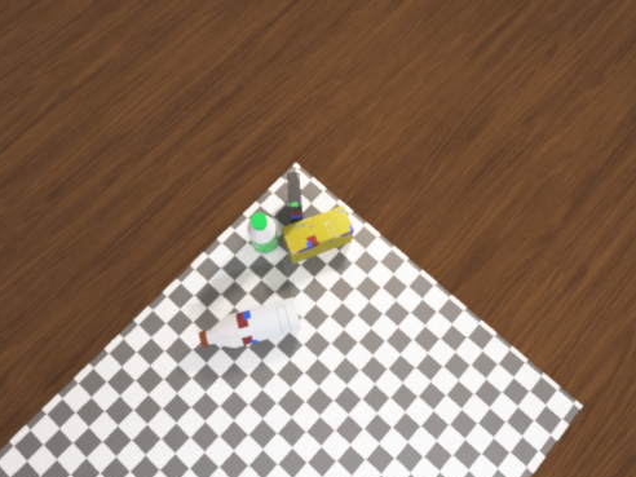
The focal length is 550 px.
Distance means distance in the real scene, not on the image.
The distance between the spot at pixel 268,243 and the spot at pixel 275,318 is 14cm.
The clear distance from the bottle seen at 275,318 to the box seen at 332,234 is 8cm.
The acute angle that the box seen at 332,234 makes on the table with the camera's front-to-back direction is 69 deg.
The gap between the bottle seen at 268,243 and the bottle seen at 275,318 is 10cm.
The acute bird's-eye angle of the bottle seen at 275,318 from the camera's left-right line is 15 deg.
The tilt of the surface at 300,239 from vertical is 90 deg.
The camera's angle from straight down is 18 deg.
